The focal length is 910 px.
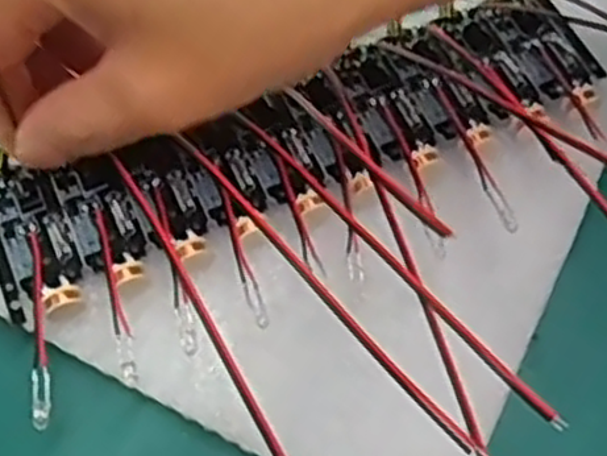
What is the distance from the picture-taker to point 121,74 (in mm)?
184

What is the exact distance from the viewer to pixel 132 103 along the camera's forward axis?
0.184 metres

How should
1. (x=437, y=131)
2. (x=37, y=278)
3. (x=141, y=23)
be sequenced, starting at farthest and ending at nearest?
(x=437, y=131) → (x=37, y=278) → (x=141, y=23)

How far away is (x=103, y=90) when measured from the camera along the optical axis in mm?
189

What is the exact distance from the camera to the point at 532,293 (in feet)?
0.736

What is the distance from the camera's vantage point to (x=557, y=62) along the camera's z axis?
246mm

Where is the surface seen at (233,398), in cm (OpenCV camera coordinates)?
(-1.6, 3.9, 20.9)

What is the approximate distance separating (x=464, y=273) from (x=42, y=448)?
0.357ft

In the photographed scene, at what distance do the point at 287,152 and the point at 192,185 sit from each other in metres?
0.026

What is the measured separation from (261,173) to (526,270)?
0.070 m

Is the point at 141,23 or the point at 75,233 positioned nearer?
the point at 141,23

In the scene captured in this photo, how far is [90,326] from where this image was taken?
0.702 ft

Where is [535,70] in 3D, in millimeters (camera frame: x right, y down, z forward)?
(62, -42, 245)

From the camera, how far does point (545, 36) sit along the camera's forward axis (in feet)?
0.822

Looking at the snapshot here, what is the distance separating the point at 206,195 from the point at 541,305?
87mm

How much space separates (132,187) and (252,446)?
6.9 centimetres

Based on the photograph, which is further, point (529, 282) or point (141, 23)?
point (529, 282)

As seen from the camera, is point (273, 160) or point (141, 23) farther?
point (273, 160)

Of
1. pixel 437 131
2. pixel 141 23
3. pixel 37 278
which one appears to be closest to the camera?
pixel 141 23

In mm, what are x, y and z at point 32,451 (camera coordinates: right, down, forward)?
(-63, 52, 211)

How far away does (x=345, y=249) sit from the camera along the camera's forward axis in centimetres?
22.3

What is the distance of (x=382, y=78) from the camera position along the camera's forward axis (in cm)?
24.2
